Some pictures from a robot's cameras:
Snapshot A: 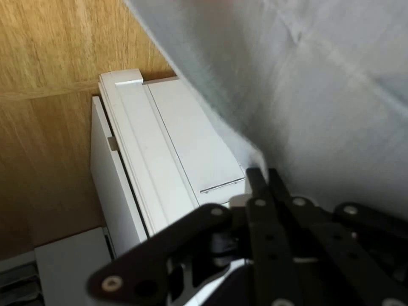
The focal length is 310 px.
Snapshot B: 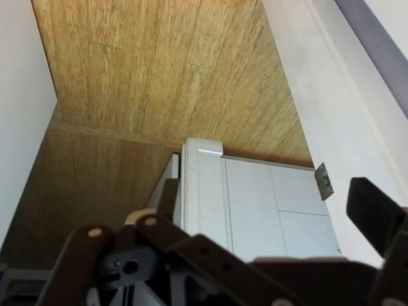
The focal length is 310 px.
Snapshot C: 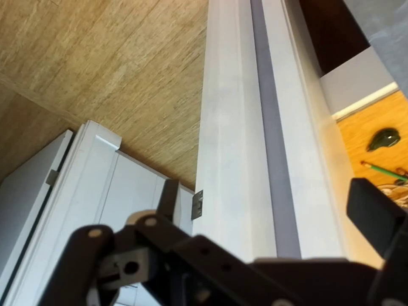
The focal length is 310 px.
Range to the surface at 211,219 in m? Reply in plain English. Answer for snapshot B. The distance between the camera and the surface at 211,219 comes out to 1.68 meters.
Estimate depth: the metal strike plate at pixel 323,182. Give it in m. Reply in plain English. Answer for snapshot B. The z-distance from the camera to the metal strike plate at pixel 323,182 is 0.50 meters.
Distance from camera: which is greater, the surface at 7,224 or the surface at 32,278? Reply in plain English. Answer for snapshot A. For the surface at 7,224 versus the surface at 32,278, the deeper object is the surface at 32,278.
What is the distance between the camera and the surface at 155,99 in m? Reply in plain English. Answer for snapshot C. The surface at 155,99 has a depth from the camera of 1.76 meters.
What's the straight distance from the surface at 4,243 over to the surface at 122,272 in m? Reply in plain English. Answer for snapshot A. The vector from the surface at 4,243 to the surface at 122,272 has a length of 4.39 meters.
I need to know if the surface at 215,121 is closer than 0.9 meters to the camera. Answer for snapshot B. No
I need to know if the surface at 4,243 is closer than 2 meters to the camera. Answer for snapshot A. No
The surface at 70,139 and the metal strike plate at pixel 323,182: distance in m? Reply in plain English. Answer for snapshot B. The segment joining the surface at 70,139 and the metal strike plate at pixel 323,182 has a length of 1.86 meters.
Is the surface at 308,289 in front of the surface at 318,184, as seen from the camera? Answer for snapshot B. Yes
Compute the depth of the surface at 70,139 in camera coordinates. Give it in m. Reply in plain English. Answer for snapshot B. The estimated depth of the surface at 70,139 from the camera is 2.02 meters.
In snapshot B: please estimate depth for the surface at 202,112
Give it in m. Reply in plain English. The surface at 202,112 has a depth from the camera of 1.83 meters.
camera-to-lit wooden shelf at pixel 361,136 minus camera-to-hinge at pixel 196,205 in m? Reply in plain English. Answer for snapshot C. Measured from the camera, the lit wooden shelf at pixel 361,136 sits behind the hinge at pixel 196,205 by 0.11 meters.
